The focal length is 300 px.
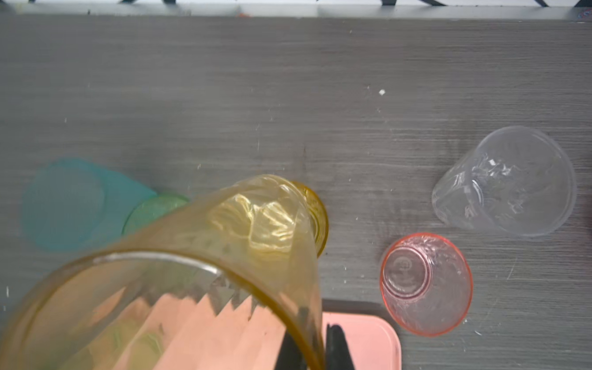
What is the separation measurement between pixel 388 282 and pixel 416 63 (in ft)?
0.908

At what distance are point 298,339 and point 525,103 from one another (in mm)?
435

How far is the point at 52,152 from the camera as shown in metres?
0.443

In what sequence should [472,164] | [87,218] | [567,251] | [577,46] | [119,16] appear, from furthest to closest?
[119,16], [577,46], [567,251], [87,218], [472,164]

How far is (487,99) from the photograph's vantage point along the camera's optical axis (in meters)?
0.368

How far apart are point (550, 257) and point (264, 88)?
0.416m

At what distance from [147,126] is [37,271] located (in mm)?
216

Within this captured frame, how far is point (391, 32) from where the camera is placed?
1.317ft

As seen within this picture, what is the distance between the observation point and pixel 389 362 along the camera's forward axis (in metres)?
0.338

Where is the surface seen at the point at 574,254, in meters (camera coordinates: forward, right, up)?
(0.325, 0.337, -0.078)

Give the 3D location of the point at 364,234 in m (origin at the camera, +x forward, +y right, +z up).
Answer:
(0.365, 0.087, -0.057)

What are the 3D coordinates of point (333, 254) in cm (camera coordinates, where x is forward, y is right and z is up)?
(36.7, 4.8, -7.9)

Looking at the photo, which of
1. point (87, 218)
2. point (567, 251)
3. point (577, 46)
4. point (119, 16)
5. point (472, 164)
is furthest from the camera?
point (119, 16)

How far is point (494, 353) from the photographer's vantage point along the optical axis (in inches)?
12.80

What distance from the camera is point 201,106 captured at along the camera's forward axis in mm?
423

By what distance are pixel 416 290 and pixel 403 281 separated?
0.059 feet

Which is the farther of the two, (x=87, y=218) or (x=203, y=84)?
(x=203, y=84)

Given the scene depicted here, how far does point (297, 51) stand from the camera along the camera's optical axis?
417 mm

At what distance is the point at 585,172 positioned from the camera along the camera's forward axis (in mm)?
335

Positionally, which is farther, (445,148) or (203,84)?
(203,84)

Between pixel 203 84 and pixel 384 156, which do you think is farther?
pixel 203 84

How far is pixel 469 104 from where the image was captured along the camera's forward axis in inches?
14.57

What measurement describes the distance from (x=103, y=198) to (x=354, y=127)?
0.283 metres
